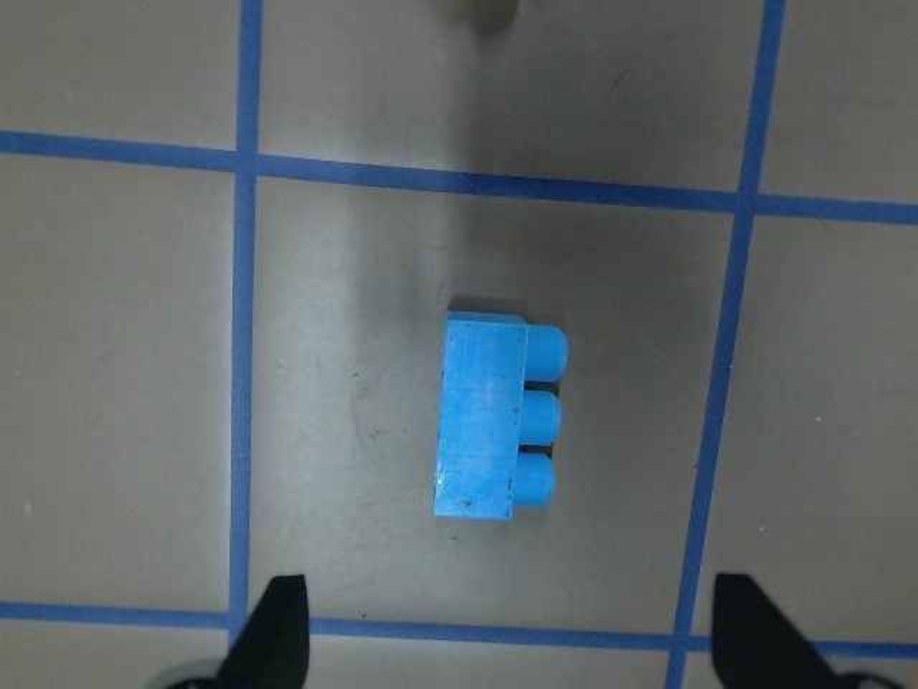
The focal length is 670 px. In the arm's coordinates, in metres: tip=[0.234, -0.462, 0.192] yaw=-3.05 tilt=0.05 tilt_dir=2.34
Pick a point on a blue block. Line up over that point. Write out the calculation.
Blue block: pixel (495, 432)
Spot straight below the gripper: (481, 421)
Gap right in the picture ≈ 0.007 m
Gap up in the picture ≈ -0.006 m
Picture right, in the arm's axes = (cos(yaw), sin(yaw)) = (cos(-3.05), sin(-3.05)) = (-0.996, -0.091)
Picture up, in the arm's axes = (-sin(yaw), cos(yaw)) = (0.091, -0.996)
Move = gap right × picture right + gap up × picture up = 0.007 × (-0.996, -0.091) + (-0.006) × (0.091, -0.996) = (-0.008, 0.005) m
Target = tip + move = (0.234, -0.462) + (-0.008, 0.005) = (0.226, -0.457) m
Length of the move = √((-0.008)² + 0.005²) = 0.009 m
Lined up before the move (within 0.02 m)? 0.009 < 0.02, so yes
